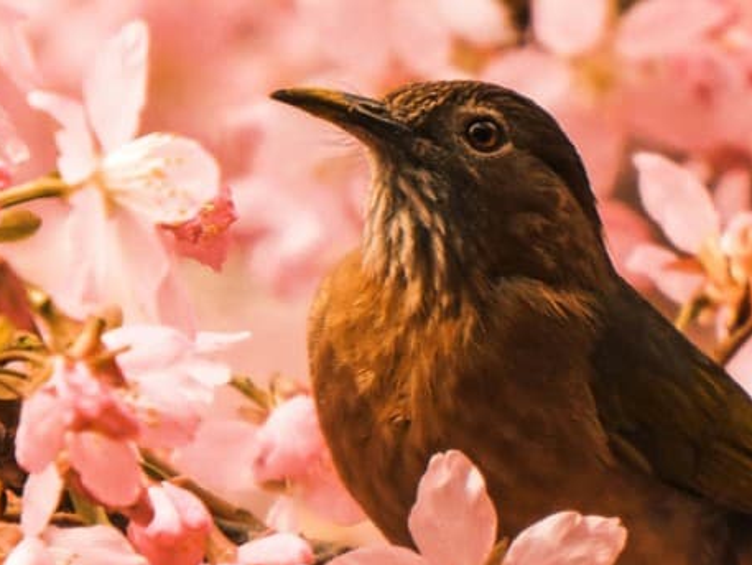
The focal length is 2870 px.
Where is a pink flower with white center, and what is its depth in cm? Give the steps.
Position in the image: (125, 186)
Endpoints: (109, 42), (142, 318)
Apparent size = sqrt((142 - 109)**2 + (318 - 42)**2) = 278 px
Physical size ~ 4.0 cm
Depth = focal length * physical size / apparent size = 2870 * 4.0 / 278 = 41.3 cm
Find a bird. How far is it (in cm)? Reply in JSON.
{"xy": [533, 358], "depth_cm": 51.2}
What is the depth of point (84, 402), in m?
0.371
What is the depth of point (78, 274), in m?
0.412
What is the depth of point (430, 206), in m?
0.513
